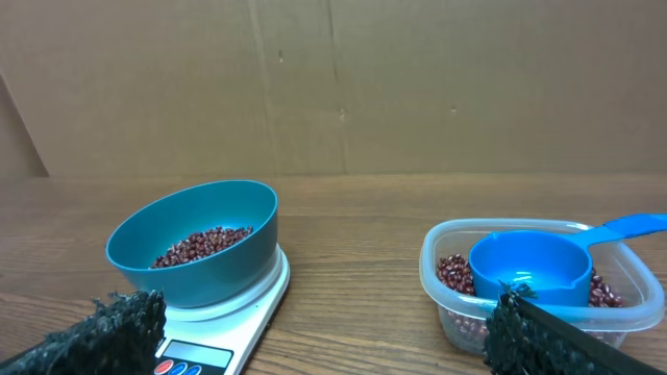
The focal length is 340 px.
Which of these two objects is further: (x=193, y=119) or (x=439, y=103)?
(x=193, y=119)

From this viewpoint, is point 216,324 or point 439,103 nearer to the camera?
point 216,324

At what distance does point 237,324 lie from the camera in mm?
313

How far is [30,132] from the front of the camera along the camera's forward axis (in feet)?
2.755

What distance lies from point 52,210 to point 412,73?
747 mm

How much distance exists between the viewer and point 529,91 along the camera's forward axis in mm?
521

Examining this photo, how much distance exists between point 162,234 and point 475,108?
498 millimetres

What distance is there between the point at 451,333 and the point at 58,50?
900mm

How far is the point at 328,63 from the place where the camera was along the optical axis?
0.581 m

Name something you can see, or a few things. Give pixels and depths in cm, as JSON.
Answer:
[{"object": "cardboard wall", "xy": [334, 82], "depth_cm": 59.3}]

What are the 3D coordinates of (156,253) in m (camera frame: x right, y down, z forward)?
(-0.196, 0.076, 0.378)

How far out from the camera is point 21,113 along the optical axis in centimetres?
81.9

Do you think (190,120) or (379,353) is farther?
(190,120)

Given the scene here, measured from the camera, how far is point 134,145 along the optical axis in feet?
2.521

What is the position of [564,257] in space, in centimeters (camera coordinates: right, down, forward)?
(19.6, 6.0, 28.1)

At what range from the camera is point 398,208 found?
0.515 metres

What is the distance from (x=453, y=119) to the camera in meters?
0.568

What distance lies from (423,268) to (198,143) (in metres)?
0.590
